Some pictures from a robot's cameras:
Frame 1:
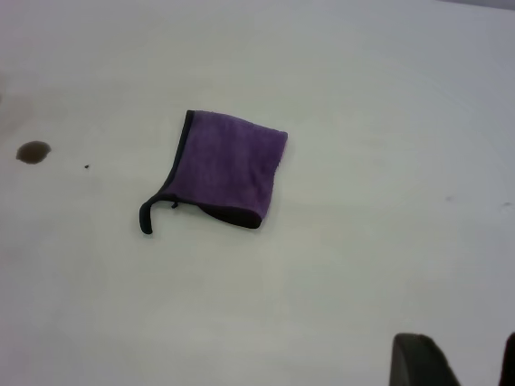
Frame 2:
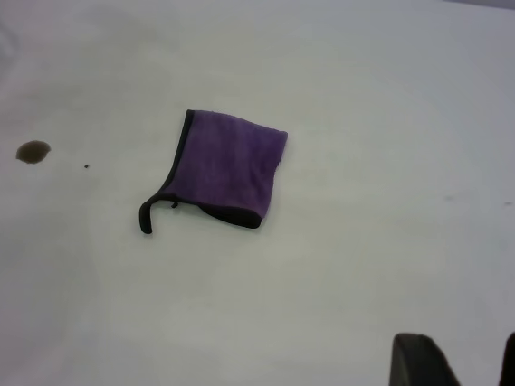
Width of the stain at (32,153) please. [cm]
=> 3.0 centimetres
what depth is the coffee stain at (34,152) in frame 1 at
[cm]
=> 58.0 centimetres
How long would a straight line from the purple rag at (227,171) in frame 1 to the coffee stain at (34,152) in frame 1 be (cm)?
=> 20.3 centimetres
